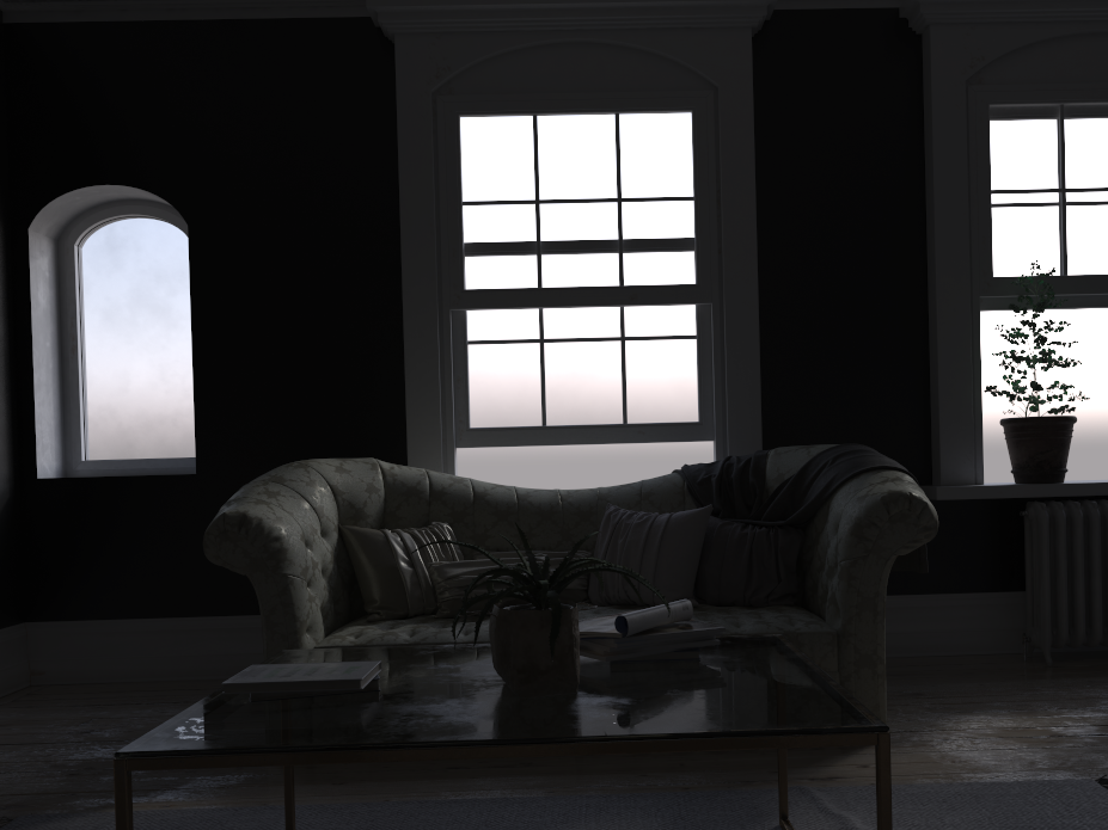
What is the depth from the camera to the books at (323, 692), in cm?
249.1
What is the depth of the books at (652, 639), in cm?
278.4
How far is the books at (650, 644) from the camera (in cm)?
279.0
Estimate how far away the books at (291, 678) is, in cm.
242.5
